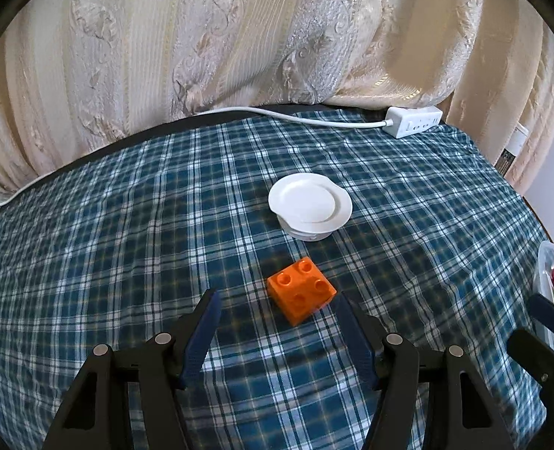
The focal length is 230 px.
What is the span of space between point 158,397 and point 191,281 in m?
0.113

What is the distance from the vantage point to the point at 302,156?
0.251m

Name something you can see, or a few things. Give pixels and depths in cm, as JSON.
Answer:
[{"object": "orange brick", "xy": [301, 294], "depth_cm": 13.0}, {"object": "plaid-covered counter", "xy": [129, 224], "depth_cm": 18.5}, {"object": "white lid", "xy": [309, 210], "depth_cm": 17.2}]

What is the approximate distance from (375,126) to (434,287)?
231 mm

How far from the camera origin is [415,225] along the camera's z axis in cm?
19.1

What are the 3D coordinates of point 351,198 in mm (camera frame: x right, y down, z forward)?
(72, -26, 210)

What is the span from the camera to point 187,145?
0.883 feet

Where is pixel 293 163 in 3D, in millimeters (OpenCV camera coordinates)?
(18, -67, 242)

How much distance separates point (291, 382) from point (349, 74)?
0.414 meters

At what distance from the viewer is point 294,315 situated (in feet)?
0.405

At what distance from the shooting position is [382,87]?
0.977ft

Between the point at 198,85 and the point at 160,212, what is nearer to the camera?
the point at 160,212

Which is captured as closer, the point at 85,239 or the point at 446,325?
the point at 446,325

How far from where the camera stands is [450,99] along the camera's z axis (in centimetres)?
35.6

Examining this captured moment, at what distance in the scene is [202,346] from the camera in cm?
8.0

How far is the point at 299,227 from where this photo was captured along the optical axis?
15.8 centimetres

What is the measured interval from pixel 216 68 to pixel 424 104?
12.47 inches

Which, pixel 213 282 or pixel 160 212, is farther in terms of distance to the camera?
pixel 160 212
